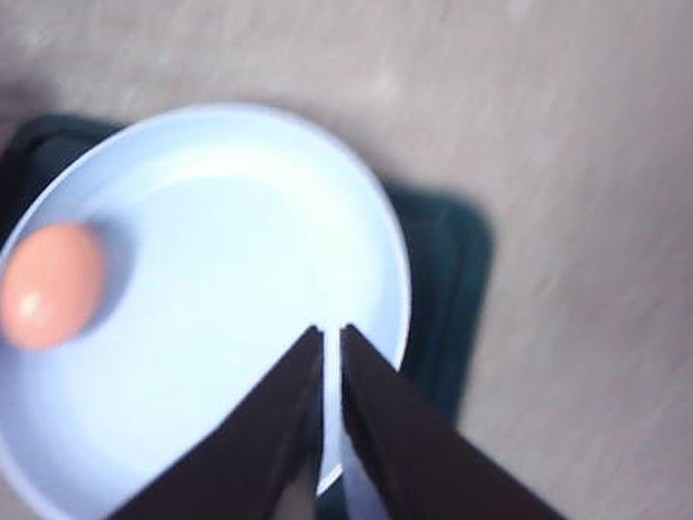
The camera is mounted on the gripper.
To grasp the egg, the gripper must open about 1.7 inches.
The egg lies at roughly 12.1 inches from the camera.
